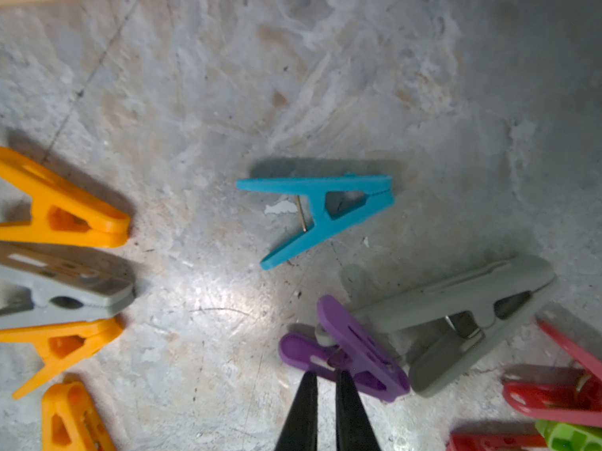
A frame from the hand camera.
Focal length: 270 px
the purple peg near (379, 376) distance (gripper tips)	2.1 cm.
